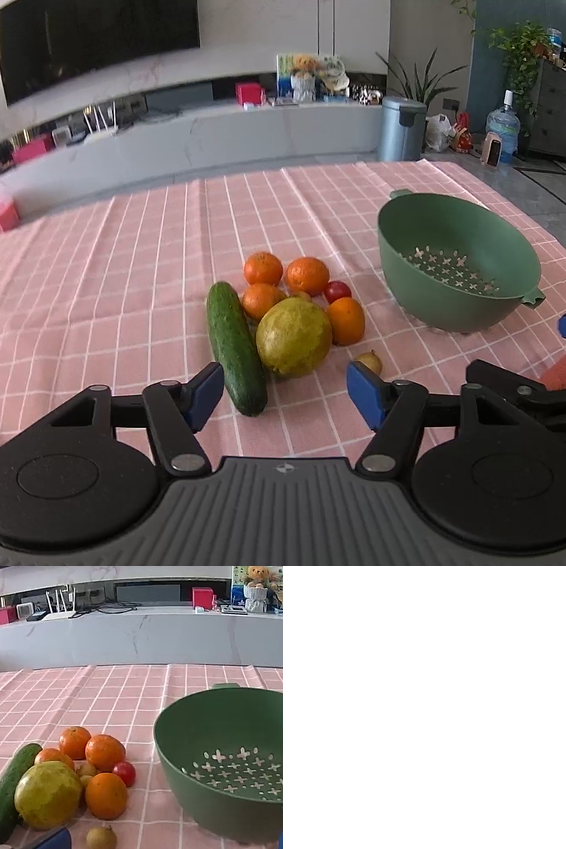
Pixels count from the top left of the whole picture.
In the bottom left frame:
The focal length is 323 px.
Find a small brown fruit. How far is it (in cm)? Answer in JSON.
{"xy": [100, 840], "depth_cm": 26.2}
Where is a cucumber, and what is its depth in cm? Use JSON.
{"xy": [11, 793], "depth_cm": 28.8}
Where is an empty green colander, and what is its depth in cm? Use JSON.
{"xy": [224, 812], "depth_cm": 23.3}
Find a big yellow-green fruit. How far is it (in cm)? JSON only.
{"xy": [48, 795], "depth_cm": 26.5}
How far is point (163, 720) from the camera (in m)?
0.316
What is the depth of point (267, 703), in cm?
36.3
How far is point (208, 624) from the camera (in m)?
1.663
